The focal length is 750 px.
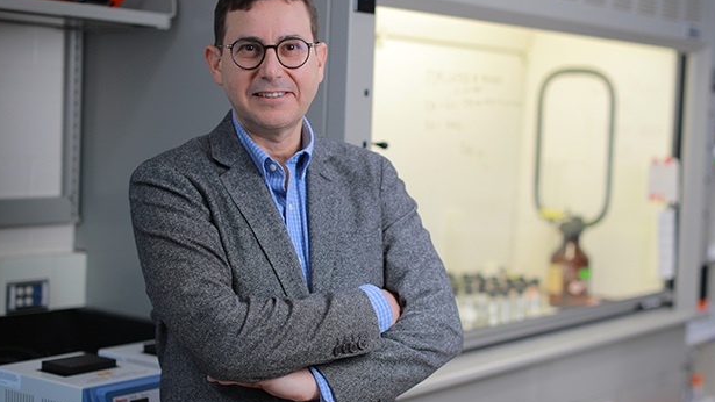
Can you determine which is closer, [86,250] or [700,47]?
[86,250]

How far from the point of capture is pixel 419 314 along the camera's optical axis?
125 cm

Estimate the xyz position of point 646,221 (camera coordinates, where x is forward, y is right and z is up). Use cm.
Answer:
(300, 118, -8)

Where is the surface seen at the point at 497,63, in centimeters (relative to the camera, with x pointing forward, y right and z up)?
(256, 48, 48)

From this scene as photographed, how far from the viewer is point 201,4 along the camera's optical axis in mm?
1742

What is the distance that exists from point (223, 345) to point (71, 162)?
1.18m

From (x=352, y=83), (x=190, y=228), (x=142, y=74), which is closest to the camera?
(x=190, y=228)

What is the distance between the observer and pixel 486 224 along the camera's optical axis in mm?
2644

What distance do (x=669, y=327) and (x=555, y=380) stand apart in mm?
721

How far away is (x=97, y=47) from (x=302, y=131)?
979 millimetres

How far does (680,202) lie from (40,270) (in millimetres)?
2269

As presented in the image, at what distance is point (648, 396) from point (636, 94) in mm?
1173

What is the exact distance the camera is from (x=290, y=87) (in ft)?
3.89

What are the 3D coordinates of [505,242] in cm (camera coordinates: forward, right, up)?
(273, 54, -15)

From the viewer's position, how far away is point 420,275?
4.27 ft

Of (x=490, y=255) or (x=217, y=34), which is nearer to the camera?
(x=217, y=34)

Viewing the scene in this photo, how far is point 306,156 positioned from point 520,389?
1222 millimetres

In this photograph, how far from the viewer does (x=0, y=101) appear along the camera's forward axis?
6.30 feet

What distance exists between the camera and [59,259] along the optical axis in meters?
2.01

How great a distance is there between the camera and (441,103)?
92.4 inches

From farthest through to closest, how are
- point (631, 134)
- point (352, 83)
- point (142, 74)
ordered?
point (631, 134) → point (142, 74) → point (352, 83)

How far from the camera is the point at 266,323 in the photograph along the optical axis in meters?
1.09

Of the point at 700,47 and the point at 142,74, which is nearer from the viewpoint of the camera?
the point at 142,74
